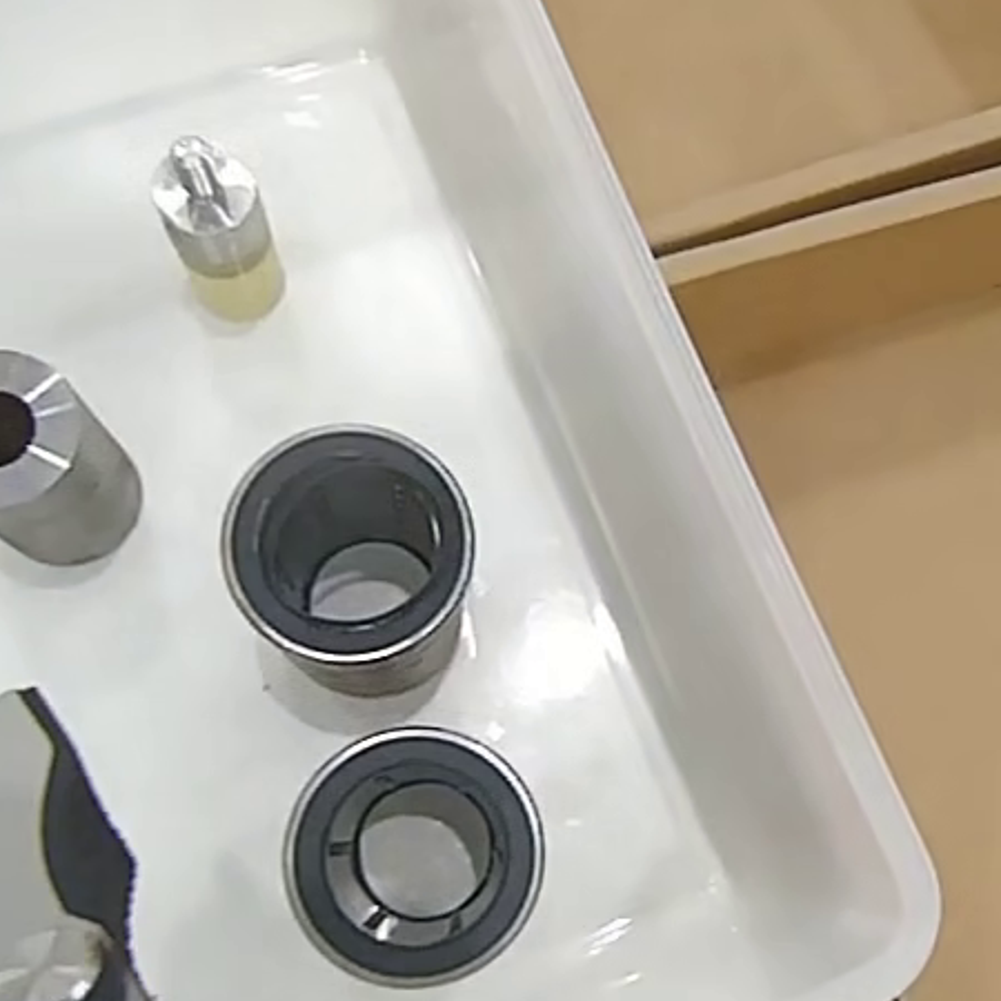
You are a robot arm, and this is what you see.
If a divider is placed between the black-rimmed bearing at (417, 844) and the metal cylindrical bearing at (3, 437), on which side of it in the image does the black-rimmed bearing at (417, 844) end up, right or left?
right
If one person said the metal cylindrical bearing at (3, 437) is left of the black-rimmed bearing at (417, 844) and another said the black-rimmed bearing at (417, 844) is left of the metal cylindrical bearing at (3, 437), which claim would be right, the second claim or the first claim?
the first claim
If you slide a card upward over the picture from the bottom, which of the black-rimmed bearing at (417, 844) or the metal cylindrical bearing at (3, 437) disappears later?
the metal cylindrical bearing
